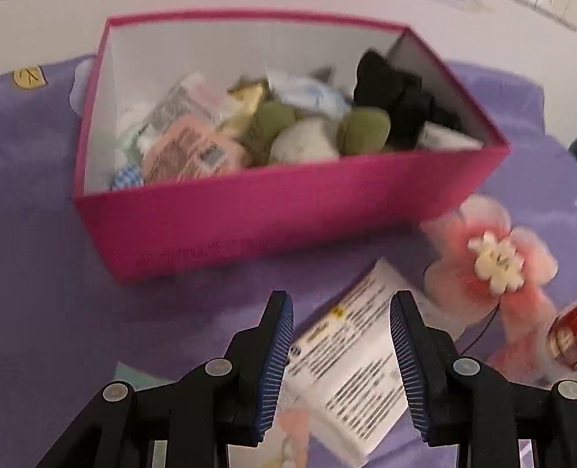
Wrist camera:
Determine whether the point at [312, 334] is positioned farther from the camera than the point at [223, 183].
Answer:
yes
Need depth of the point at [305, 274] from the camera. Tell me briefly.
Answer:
Looks like 24.3 centimeters.
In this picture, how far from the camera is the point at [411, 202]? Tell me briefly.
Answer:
Close to 24.6 centimeters.
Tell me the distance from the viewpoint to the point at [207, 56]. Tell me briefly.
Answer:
I'd estimate 27.6 centimeters.
